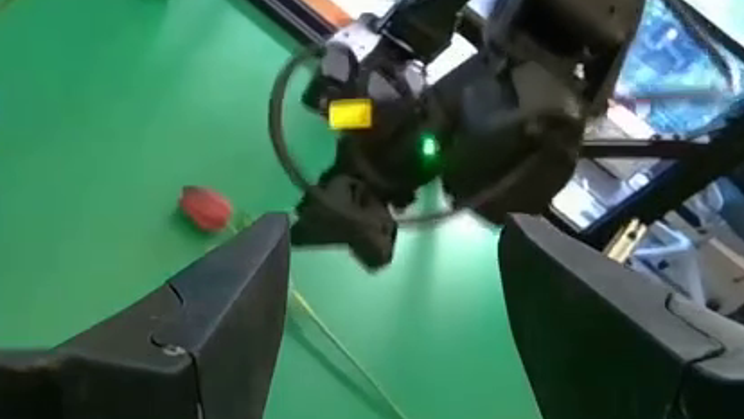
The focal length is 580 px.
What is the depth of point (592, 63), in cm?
33.5
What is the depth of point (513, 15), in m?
0.333
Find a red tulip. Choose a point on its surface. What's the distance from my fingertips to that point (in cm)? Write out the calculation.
Where the fingertips would meet: at (379, 242), depth ≈ 11.0 cm
Red tulip: at (205, 205), depth ≈ 48.9 cm
Forward = object depth - fingertip depth = 48.9 - 11.0 = 37.9 cm
Right of the fingertips ≈ -11.1 cm
Down from the fingertips ≈ 3.6 cm
Distance = √(forward² + right² + down²) = √(37.9² + (-11.1)² + 3.6²) = 39.7 cm
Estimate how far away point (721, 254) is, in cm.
278.6
